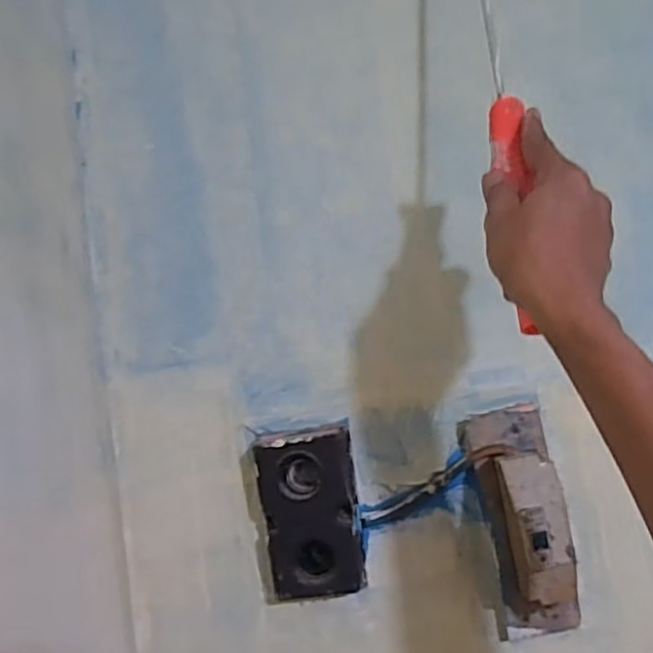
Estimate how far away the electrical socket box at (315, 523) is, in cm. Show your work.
Edge pixels: (299, 429), (323, 598)
Real size ≈ 14.5 cm
Apparent size = √((323 - 299)² + (598 - 429)²) = 171 px
Focal length ≈ 690 px
Distance = focal length × real size / apparent size = 690 × 14.5 / 171 = 58.5 cm
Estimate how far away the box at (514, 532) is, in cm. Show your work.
Edge pixels: (496, 410), (554, 633)
Real size ≈ 18.4 cm
Apparent size = √((554 - 496)² + (633 - 410)²) = 230 px
Distance = focal length × real size / apparent size = 690 × 18.4 / 230 = 55.2 cm
